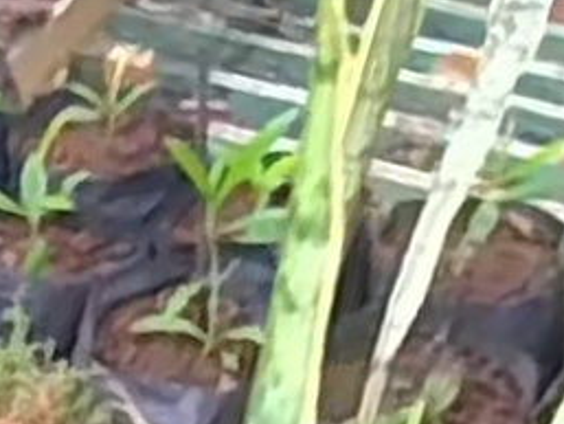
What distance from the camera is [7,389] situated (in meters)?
1.10

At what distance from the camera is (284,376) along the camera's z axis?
0.53 m

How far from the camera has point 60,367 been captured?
110.8cm

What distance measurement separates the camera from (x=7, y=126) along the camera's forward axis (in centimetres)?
132.3

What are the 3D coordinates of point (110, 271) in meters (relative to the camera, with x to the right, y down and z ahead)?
(-0.122, 0.042, 1.217)

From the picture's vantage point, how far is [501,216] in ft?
4.13

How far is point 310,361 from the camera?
0.53 metres

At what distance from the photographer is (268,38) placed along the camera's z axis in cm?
173.8

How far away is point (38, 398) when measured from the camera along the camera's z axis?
3.606 feet

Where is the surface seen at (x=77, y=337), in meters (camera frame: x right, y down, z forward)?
(-0.138, 0.085, 1.154)

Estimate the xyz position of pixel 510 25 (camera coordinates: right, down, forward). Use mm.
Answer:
(113, -93, 860)

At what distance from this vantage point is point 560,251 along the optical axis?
4.031ft
